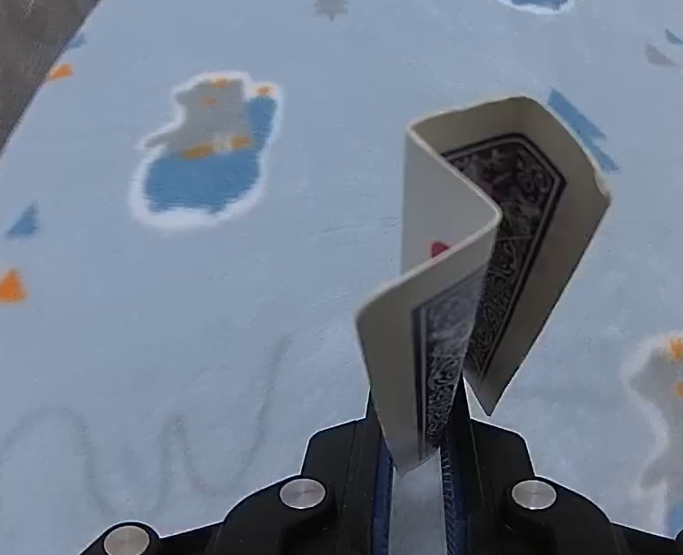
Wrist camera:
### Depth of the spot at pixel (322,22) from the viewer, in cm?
about 26.4 centimetres

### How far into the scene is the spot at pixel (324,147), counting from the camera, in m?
about 0.209 metres

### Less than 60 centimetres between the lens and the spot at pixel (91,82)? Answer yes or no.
yes

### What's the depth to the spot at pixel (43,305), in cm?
about 16.9 centimetres

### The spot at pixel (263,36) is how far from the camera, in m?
about 0.256 metres

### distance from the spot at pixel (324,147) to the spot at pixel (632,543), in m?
about 0.174 metres

